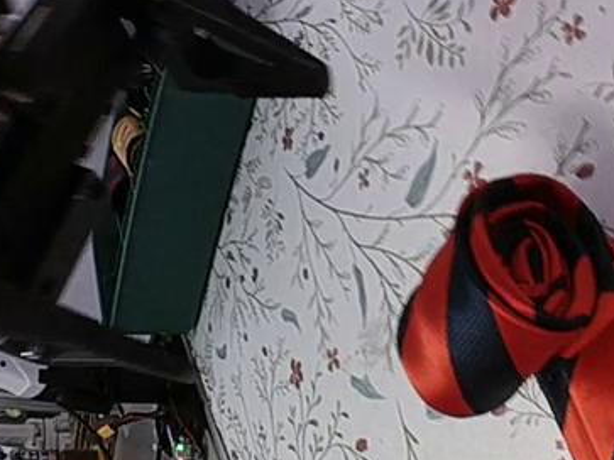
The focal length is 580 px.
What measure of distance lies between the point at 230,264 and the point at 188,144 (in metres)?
0.11

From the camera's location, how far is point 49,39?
0.17 meters

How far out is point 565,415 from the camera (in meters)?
0.17

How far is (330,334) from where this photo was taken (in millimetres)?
330

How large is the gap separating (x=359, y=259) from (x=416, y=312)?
5.34 inches

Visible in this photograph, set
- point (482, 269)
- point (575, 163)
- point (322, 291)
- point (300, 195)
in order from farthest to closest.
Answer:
point (300, 195) → point (322, 291) → point (575, 163) → point (482, 269)

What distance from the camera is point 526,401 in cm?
19.9

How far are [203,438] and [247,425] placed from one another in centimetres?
10.8

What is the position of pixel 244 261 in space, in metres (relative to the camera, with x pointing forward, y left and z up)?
(0.455, 0.049, -0.025)

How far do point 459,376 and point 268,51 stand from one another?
115mm

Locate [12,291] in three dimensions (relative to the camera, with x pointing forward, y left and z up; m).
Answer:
(0.141, 0.079, -0.017)

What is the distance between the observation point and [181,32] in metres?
0.19

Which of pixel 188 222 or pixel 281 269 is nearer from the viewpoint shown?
pixel 281 269

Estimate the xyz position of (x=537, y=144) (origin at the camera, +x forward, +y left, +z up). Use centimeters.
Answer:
(20.9, -8.9, 3.2)

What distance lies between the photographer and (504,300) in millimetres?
142

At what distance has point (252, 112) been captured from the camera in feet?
1.56

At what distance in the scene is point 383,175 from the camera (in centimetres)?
29.9

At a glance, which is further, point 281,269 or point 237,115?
point 237,115

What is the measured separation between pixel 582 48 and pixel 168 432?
522 millimetres

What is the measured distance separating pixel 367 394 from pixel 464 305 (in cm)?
15.5

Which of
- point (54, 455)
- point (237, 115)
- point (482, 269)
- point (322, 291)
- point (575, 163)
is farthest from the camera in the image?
point (54, 455)

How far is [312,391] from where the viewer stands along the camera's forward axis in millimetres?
342

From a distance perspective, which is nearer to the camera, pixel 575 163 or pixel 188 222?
pixel 575 163
